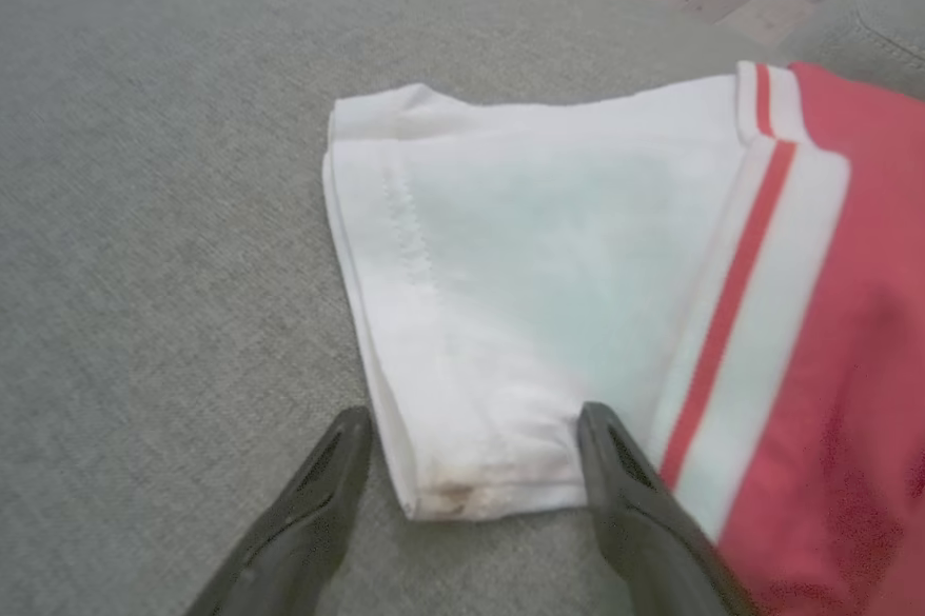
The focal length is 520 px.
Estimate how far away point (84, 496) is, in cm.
10.1
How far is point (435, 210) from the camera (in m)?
0.13
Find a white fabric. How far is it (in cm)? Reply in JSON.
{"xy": [524, 215], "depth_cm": 12.7}
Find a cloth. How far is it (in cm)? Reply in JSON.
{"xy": [874, 394], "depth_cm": 9.7}
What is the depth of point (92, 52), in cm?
18.1
